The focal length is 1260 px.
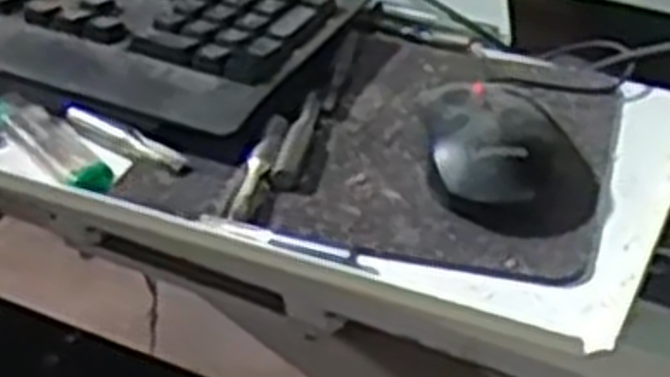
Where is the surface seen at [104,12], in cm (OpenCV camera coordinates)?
(-12.0, -9.2, 67.0)

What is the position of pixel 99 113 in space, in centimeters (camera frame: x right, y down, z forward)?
(-11.5, -3.7, 63.2)

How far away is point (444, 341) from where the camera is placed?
3.465 ft

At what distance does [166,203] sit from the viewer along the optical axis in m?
0.59

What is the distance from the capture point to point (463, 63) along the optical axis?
67.8cm

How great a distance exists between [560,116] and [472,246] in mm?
116

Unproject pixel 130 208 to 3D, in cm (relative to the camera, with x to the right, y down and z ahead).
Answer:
(-9.3, 0.9, 59.5)

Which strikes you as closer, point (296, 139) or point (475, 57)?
point (296, 139)

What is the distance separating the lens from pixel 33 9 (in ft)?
2.21

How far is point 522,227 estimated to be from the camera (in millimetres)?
558

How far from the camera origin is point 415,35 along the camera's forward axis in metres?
0.69

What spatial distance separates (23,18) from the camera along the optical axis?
0.67 meters

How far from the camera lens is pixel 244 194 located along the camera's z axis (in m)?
0.58

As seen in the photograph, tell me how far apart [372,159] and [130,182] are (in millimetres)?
114

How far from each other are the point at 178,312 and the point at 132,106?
3.333 ft

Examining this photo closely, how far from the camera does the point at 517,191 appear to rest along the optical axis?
561 millimetres

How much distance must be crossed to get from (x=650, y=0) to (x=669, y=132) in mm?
87

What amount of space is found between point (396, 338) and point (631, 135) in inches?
20.61

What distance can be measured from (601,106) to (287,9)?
173 millimetres
